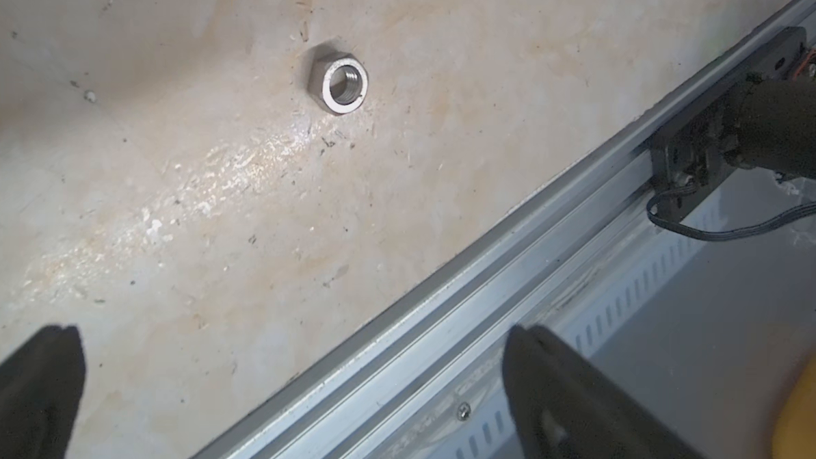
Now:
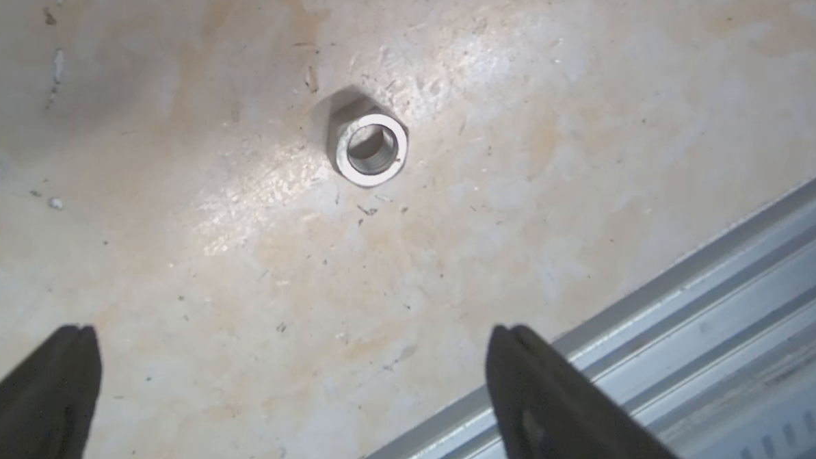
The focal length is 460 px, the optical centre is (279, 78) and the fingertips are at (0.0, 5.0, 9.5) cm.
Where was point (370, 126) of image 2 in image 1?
[346, 66]
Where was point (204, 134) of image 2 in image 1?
[223, 58]
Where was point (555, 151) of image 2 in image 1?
[445, 117]
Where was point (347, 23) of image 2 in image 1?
out of view
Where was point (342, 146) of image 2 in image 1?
[326, 78]
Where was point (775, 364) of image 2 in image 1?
[561, 295]
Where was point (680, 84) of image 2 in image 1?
[513, 84]
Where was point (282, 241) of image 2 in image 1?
[265, 160]
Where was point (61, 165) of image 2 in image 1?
[102, 63]
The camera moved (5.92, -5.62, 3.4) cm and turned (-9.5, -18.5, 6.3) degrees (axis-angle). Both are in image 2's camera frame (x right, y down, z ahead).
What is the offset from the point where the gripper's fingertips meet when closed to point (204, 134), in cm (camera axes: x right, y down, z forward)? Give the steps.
In image 1: (223, 58)
Lens distortion: small
With the camera's turn undone = (223, 58) rotated by (9.5, 18.5, -6.3) degrees = (367, -23)
Parallax in x = 367 - 204 = 163 px
Pixels from centre = 367 - 279 = 88 px
Depth = (focal length * move right - pixels from centre * move ahead) / parallax = (460 * 5.92 - 88 * 3.4) / 163 = (2723.2 - 299.2) / 163 = 2424 / 163 = 14.9 cm
Right of the camera = (x - centre x) * depth / focal length = (204 - 279) * 14.9 / 460 = -2.4 cm
Down from the camera = (y - centre y) * depth / focal length = (134 - 78) * 14.9 / 460 = 1.8 cm
Offset = (right, down, depth) - fingertips = (-2.4, 1.8, 14.9) - (0.0, 5.0, 9.5) = (-2.4, -3.2, 5.4) cm
If I closed now, would that point be between the fingertips? no
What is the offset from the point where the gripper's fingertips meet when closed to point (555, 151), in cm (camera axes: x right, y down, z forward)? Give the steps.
In image 1: (445, 117)
Lens distortion: small
With the camera's turn undone = (445, 117) rotated by (9.5, 18.5, -6.3) degrees = (643, 8)
Parallax in y = 8 - 151 = -143 px
Pixels from centre = 8 - 78 = -70 px
Depth = (focal length * move down - pixels from centre * move ahead) / parallax = (460 * (-5.62) - (-70) * 3.4) / (-143) = (-2585.2 - (-238)) / (-143) = -2347.2 / (-143) = 16.4 cm
Right of the camera: about 9.8 cm
Down from the camera: about 2.4 cm
Offset = (right, down, depth) - fingertips = (9.8, 2.4, 16.4) - (0.0, 5.0, 9.5) = (9.8, -2.6, 6.9) cm
If I closed now, would that point be between the fingertips? no
